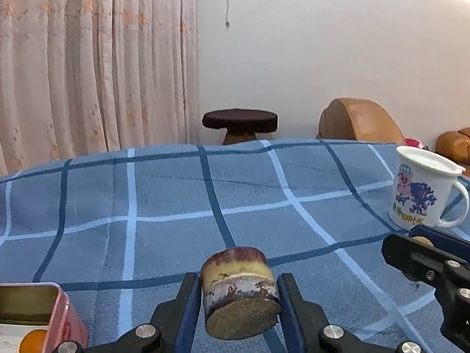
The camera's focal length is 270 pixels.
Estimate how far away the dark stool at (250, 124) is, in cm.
211.6
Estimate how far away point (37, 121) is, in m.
0.880
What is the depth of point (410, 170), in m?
0.271
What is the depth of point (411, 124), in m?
2.072
